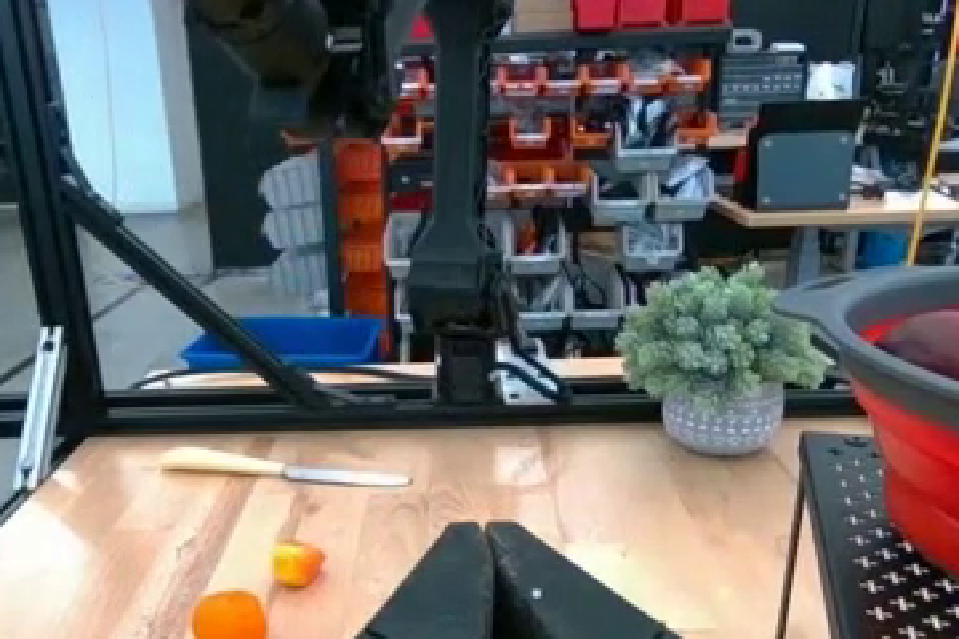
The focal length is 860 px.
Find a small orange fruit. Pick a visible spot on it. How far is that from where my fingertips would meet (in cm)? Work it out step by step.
Where the fingertips would meet: at (479, 554), depth ≈ 10.9 cm
Small orange fruit: at (227, 619), depth ≈ 48.3 cm
Forward = object depth - fingertip depth = 48.3 - 10.9 = 37.4 cm
Right of the fingertips ≈ -10.5 cm
Down from the fingertips ≈ 10.0 cm
Straight-line distance = sqrt(forward^2 + right^2 + down^2) = sqrt(37.4^2 + (-10.5)^2 + 10.0^2) = 40.1 cm
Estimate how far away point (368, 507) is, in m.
0.651
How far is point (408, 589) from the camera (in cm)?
8.4
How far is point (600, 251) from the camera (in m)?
2.350
